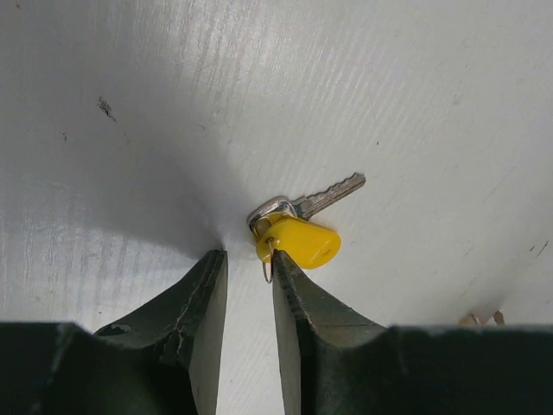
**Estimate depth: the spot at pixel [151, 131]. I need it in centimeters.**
That's 11.7 centimeters.

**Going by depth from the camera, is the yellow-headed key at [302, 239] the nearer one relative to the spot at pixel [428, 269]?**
yes

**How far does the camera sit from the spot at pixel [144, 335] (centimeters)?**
Somewhere near 6.7 centimeters.

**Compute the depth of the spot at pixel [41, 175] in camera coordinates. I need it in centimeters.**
I'd estimate 10.9 centimeters.

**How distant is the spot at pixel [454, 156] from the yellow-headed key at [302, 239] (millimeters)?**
About 86 millimeters, straight-line.

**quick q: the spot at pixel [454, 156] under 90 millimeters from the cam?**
no

